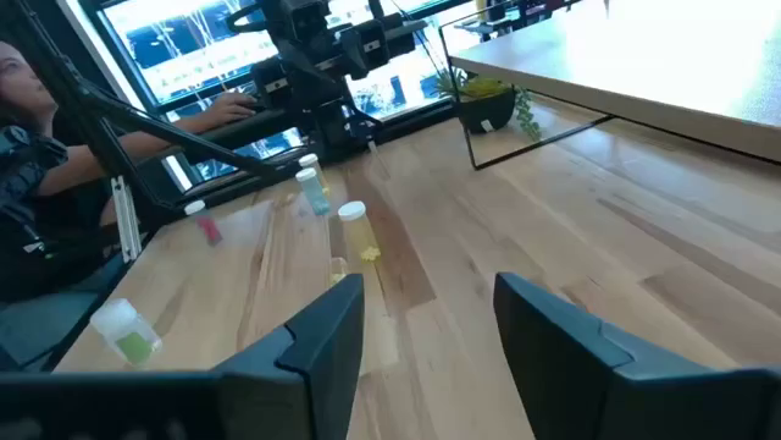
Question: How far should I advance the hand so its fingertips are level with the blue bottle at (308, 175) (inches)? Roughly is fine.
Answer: 17

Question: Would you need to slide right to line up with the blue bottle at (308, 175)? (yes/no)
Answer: no

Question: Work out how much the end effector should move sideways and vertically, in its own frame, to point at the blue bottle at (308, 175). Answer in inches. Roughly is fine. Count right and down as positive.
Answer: -5, 3

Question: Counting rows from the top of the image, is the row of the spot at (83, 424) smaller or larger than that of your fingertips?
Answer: larger

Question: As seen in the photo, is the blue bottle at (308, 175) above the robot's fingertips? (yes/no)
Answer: yes

